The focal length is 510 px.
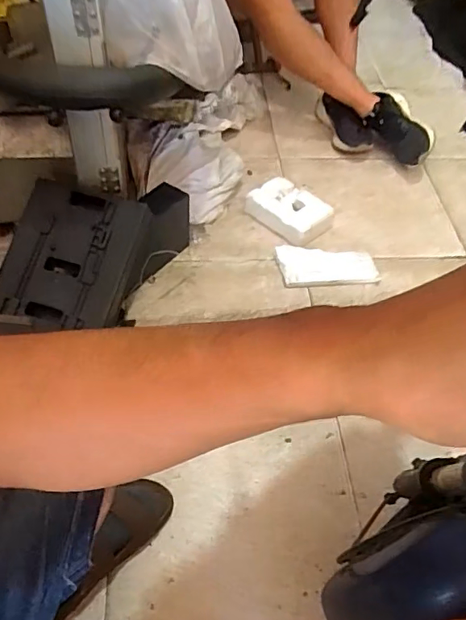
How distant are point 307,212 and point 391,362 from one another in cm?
110.8

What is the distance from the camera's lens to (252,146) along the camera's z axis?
4.803 feet

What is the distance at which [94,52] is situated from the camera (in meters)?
0.86

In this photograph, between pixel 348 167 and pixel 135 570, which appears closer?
pixel 135 570

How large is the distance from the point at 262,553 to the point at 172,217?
0.66 meters

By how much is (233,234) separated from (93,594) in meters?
0.83

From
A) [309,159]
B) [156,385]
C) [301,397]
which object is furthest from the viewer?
[309,159]

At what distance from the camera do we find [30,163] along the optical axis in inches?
40.43

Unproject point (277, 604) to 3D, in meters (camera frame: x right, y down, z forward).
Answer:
(0.066, 0.439, 0.713)

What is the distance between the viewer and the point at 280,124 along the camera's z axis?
1.57 meters

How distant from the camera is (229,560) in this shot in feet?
2.46

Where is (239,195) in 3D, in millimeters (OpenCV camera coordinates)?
(16, -279, 1345)

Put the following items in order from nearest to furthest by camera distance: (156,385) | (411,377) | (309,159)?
1. (411,377)
2. (156,385)
3. (309,159)

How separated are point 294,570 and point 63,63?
0.90 meters

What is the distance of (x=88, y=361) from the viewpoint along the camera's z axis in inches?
10.32

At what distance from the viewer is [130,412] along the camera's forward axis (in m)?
0.25

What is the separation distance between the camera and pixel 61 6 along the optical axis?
0.79 meters

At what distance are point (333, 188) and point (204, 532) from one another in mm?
980

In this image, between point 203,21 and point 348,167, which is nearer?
point 203,21

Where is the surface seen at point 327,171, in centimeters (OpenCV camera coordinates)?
(25.6, -36.0, 144.4)

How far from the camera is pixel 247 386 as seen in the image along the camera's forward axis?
21.9 centimetres

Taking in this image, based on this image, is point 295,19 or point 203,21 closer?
point 203,21

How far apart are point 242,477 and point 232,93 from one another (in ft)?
3.49
